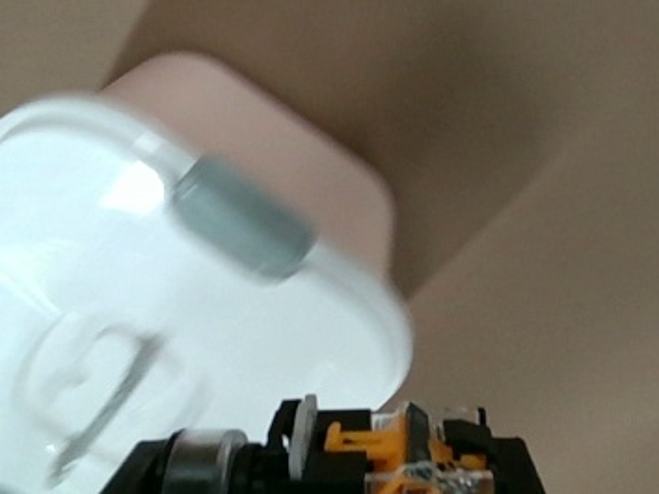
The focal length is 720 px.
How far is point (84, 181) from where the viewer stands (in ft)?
1.112

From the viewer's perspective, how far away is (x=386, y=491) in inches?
5.21

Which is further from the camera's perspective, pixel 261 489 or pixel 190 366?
pixel 190 366

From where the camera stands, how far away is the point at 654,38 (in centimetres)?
39.1

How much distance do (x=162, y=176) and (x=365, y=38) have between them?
16.7cm

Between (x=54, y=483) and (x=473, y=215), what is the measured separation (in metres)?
0.328

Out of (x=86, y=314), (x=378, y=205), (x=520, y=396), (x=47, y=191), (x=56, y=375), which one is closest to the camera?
(x=47, y=191)

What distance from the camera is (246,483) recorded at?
0.462ft

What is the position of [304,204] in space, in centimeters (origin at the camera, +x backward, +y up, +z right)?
(-38.3, 2.3, -1.3)

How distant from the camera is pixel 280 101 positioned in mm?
463

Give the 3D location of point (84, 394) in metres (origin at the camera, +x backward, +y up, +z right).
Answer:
(-0.431, -0.085, -0.141)

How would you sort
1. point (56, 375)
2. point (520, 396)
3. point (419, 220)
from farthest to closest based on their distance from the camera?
point (520, 396), point (419, 220), point (56, 375)

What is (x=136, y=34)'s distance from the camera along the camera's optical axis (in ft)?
1.502

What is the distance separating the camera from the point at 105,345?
403 mm

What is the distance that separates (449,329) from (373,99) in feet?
0.639

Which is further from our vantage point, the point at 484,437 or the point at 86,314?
the point at 86,314

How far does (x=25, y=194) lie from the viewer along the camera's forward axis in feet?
1.151

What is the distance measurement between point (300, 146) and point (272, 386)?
142mm

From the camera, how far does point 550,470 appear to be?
62.1 centimetres

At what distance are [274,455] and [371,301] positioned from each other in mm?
211

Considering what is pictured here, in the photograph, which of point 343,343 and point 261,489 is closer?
point 261,489

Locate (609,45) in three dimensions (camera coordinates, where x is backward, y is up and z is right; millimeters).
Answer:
(-399, 116, 162)

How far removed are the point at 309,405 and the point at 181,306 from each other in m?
0.229
